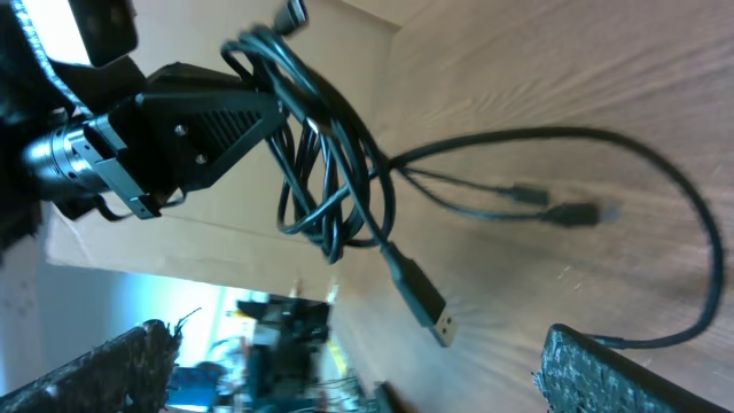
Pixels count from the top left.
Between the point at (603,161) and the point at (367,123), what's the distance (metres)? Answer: 0.730 meters
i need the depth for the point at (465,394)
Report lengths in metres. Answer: 0.449 meters
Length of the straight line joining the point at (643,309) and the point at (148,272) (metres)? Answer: 0.945 meters
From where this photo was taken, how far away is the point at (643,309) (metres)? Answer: 0.281 meters
